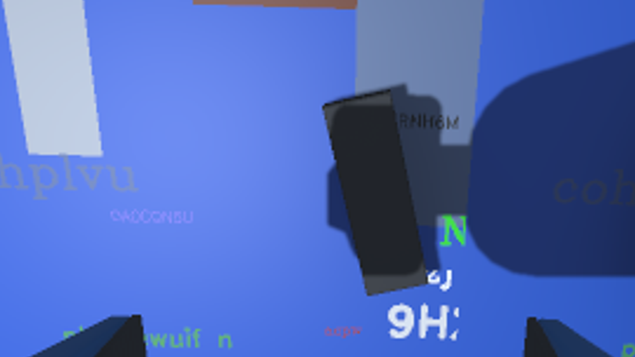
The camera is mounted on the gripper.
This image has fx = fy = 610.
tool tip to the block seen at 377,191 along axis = 9.1 cm.
